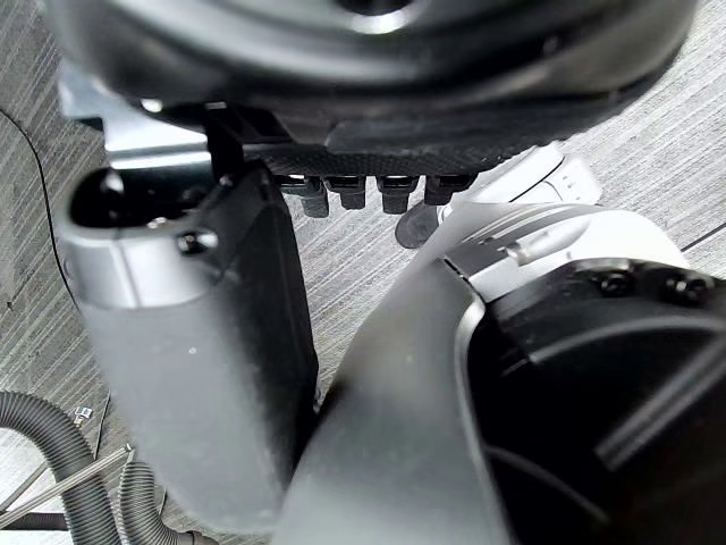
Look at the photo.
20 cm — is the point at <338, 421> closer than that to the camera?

yes

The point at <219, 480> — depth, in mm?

67 mm

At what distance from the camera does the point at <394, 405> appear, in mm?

62 mm

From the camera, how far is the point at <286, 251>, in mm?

70 mm

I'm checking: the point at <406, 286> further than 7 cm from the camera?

yes

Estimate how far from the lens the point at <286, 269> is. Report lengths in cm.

6.9 cm

